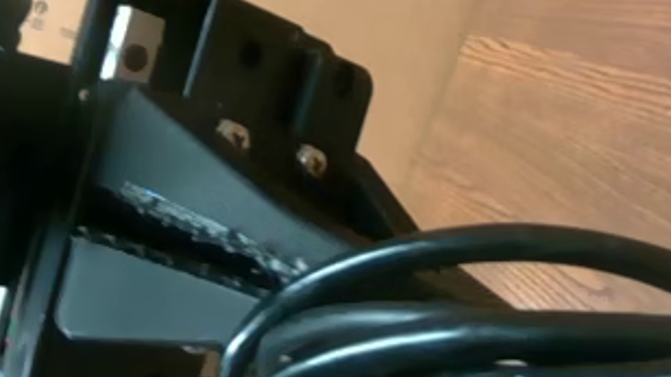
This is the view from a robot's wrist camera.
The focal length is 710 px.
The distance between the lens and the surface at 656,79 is 59 cm.
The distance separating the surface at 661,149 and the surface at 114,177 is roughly 52 cm.
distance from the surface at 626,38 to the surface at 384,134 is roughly 41 cm
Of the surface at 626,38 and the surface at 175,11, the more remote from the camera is the surface at 626,38.
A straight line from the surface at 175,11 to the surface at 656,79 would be 53 cm long.
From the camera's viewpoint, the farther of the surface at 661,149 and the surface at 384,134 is the surface at 384,134.
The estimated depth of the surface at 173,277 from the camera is 12 cm.
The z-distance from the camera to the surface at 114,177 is 13 cm.
